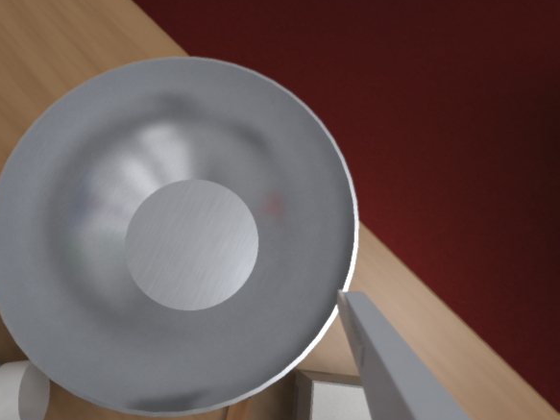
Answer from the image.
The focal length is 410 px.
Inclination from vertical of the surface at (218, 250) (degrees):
90°
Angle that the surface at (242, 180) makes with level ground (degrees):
34°
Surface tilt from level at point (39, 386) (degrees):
90°
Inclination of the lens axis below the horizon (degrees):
73°
